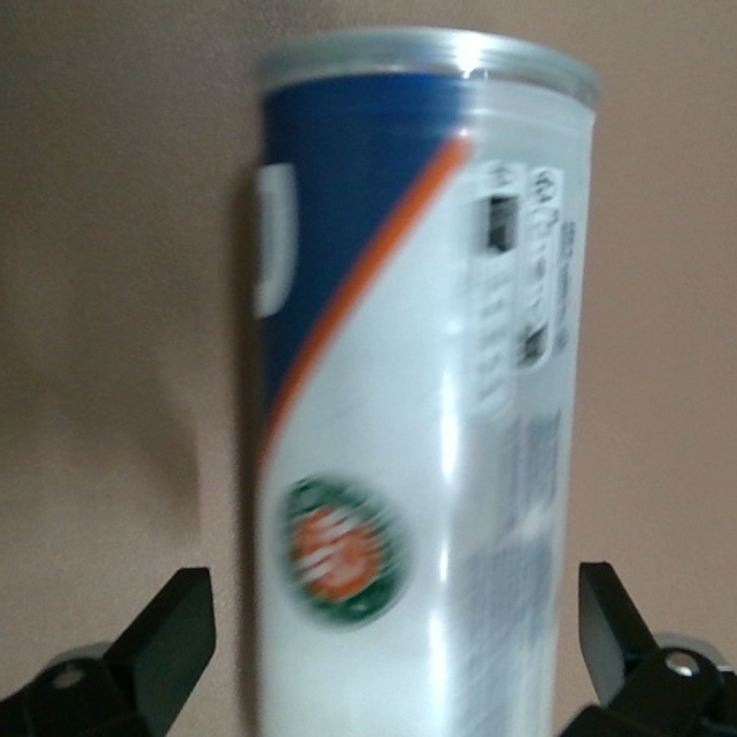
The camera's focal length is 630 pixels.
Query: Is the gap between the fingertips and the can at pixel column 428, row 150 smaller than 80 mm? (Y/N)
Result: N
